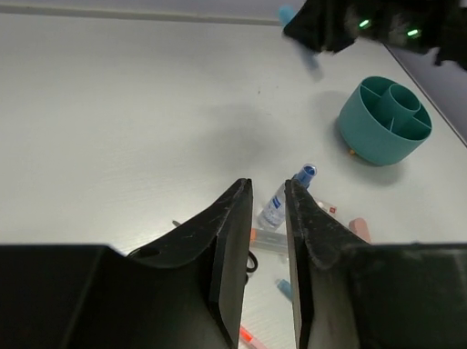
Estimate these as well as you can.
Prompt: The short round teal organiser cup stays put; if you carried the blue-capped bottle there, would you move it right or left across the image?
Response: right

Prompt: To put the short round teal organiser cup at the blue-capped bottle, which way in the frame must it move? Answer with up or down.
Response: down

Prompt: Is the short round teal organiser cup under 300 mm wide?
Response: Yep.

